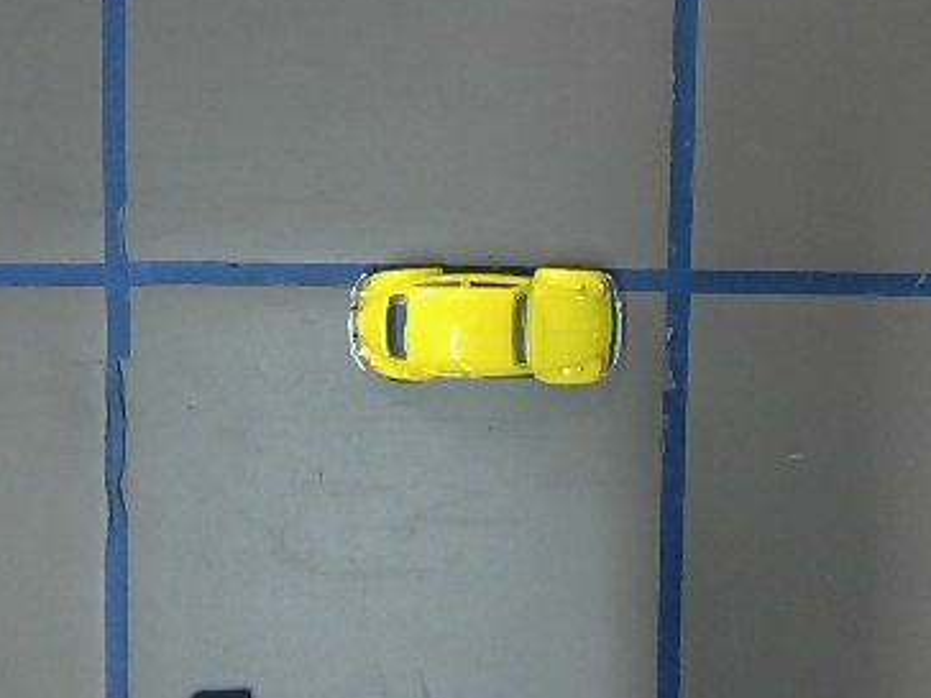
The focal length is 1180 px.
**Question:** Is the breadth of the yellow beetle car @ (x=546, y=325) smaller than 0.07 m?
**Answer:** yep

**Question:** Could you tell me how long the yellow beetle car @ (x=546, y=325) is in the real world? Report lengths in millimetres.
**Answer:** That's around 112 mm.

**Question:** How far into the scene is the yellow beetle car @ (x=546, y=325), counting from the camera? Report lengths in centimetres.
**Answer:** 47.2 cm or so.

